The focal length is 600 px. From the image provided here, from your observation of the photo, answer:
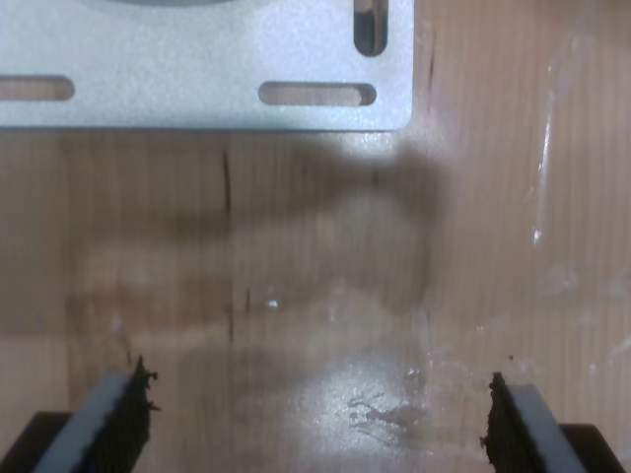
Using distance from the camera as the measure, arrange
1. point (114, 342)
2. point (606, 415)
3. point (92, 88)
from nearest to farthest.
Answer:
point (92, 88) → point (114, 342) → point (606, 415)

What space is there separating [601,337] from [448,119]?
8.3 centimetres

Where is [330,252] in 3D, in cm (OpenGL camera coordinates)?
(0.2, -0.5, -16.4)

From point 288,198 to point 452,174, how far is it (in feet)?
0.15

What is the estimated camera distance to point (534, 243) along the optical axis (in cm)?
17.3

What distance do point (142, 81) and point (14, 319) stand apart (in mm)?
69

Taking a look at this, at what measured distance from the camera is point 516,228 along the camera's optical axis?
17.1 cm

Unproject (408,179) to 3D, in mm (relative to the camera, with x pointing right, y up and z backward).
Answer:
(23, 15, -164)

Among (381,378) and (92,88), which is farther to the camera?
(381,378)

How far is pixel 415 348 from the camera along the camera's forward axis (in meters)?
0.17

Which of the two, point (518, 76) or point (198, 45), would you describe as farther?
point (518, 76)

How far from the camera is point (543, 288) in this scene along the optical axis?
0.578ft

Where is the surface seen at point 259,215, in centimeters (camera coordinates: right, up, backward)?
(-1.7, 0.5, -15.9)

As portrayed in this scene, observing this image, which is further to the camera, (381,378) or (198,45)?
(381,378)

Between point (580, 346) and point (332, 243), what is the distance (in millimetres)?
83

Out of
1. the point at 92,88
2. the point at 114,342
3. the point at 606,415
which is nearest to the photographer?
the point at 92,88

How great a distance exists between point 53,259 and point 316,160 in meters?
0.07

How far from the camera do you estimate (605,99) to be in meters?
0.17

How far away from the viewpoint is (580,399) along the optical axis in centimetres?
18.7

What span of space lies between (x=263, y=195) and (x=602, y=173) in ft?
0.32

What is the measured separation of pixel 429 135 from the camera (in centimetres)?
16.3

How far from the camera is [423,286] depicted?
17.0 cm

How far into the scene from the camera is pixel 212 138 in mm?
153
